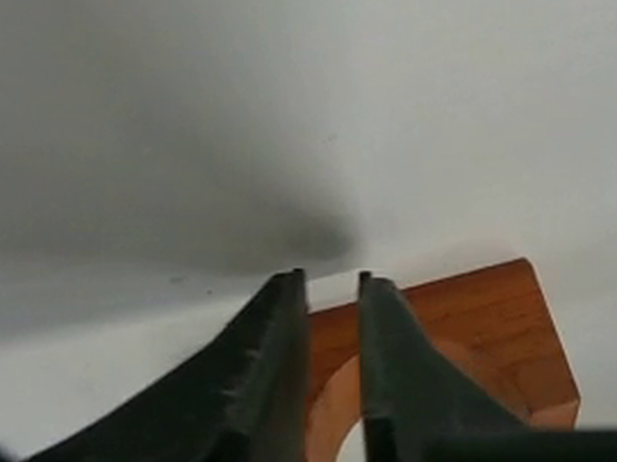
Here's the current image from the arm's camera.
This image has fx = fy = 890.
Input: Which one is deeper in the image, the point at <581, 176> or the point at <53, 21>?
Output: point at <581, 176>
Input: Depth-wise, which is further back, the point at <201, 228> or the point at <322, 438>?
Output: point at <322, 438>
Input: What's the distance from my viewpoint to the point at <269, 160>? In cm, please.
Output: 12.8
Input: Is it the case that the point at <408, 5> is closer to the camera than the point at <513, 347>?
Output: Yes.
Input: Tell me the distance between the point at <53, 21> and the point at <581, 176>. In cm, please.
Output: 9.0
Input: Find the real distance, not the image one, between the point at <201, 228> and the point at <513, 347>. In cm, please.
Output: 6.2
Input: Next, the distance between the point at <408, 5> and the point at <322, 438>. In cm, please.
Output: 8.9
